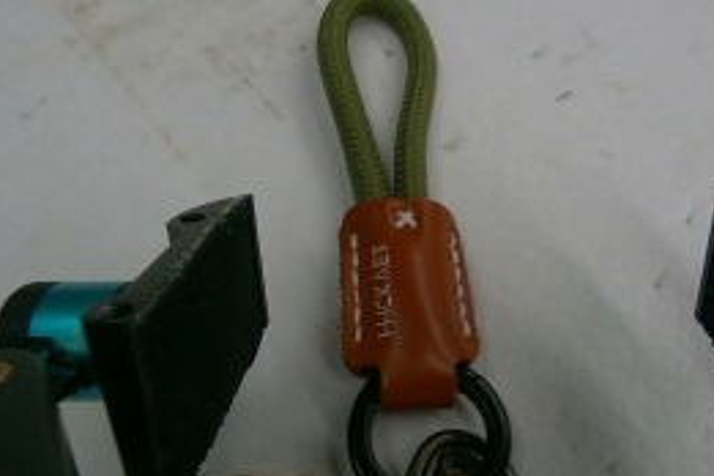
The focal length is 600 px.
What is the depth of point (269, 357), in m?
0.110
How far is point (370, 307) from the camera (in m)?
0.103
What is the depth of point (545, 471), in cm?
10.4
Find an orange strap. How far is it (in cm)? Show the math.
Position in the image: (408, 315)
Endpoints: (405, 199), (412, 407)
Size in pixels = sqrt((412 - 405)^2 + (407 - 199)^2) = 208 px
Physical size: about 3.8 cm
Distance = focal length * physical size / size in pixels = 600 * 3.8 / 208 = 11.0 cm
